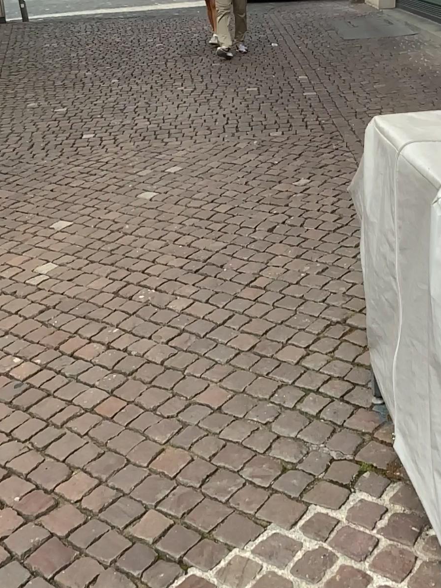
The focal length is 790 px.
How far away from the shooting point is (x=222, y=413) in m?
2.52

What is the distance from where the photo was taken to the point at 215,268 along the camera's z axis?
3.50m

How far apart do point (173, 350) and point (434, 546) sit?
130cm

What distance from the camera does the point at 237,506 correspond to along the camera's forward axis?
6.95 ft

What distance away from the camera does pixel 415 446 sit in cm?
185

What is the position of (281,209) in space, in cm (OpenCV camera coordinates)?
(32, -44, 407)

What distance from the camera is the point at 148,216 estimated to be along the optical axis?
13.8ft

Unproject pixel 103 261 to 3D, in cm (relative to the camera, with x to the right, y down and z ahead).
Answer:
(-55, -15, 374)

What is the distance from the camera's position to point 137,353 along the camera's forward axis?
293cm

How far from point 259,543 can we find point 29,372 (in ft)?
4.16

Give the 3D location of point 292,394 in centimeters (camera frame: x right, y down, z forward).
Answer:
(23, 32, 255)

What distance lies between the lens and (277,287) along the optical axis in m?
3.27

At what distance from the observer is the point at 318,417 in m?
2.42

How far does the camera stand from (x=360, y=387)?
253 cm
